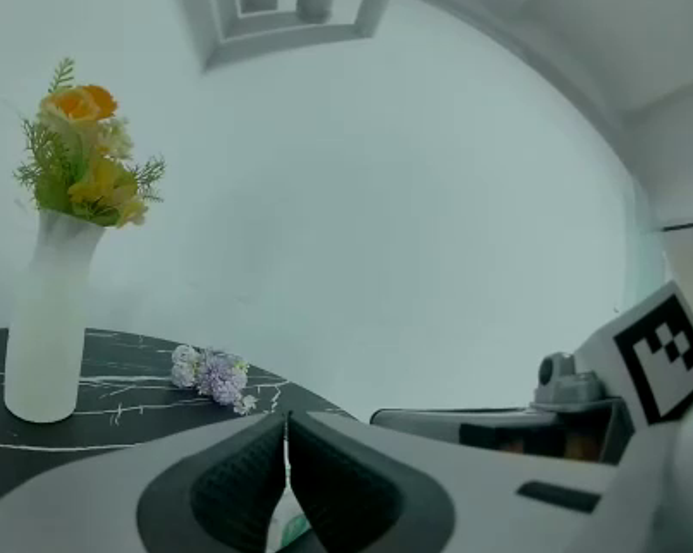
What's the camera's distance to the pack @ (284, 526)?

0.159 meters

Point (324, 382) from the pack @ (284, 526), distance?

0.573 meters

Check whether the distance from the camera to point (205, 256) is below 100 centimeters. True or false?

true

